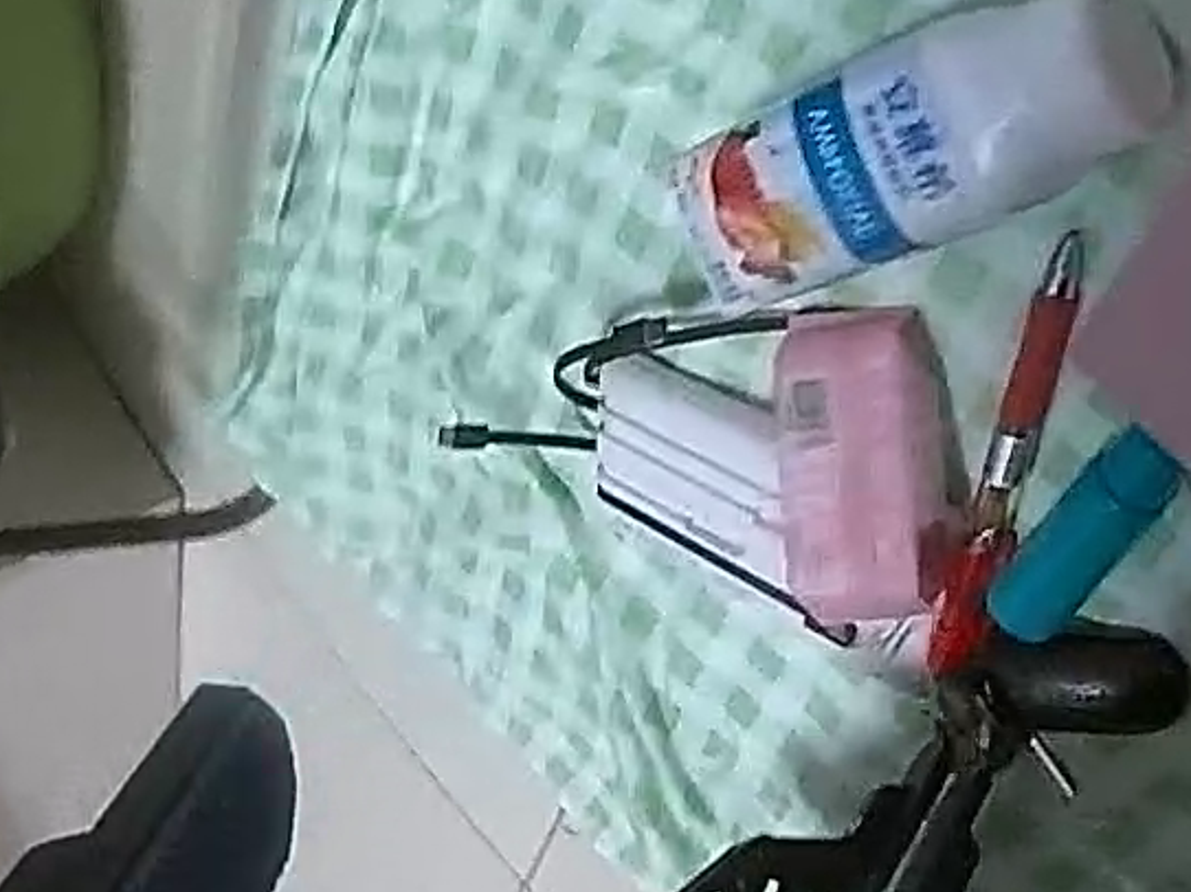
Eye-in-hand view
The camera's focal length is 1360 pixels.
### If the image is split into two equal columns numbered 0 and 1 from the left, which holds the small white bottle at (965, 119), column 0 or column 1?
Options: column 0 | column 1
column 1

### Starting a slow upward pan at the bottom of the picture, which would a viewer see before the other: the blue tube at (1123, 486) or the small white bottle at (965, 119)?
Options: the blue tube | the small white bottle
the blue tube

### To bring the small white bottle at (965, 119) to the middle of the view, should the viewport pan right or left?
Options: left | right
right

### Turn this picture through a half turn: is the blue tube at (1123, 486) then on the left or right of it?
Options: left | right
left

